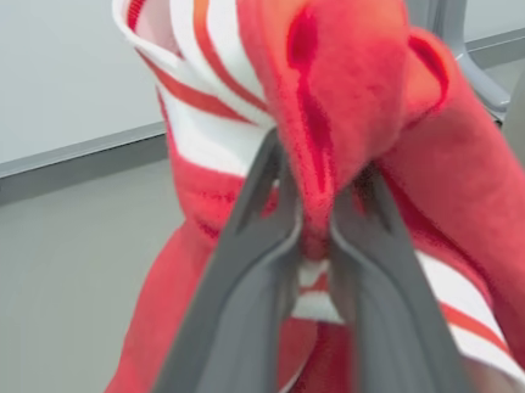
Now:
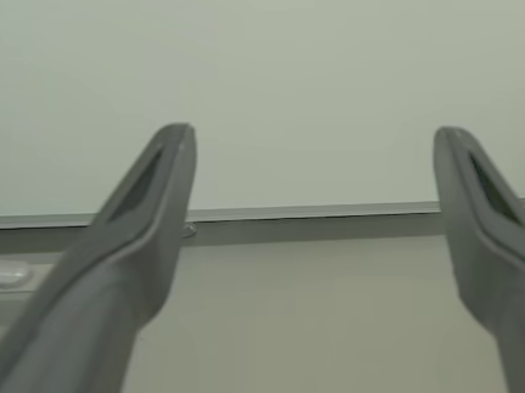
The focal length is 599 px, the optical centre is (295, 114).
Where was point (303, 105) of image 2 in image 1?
[87, 10]
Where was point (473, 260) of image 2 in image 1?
on the gripper
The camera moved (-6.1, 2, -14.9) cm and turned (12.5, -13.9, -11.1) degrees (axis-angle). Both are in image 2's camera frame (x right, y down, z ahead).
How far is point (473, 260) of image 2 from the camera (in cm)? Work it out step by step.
Match in image 1: it moves with the camera, so can't triangulate
Depth by eye ≈ 8.7 cm
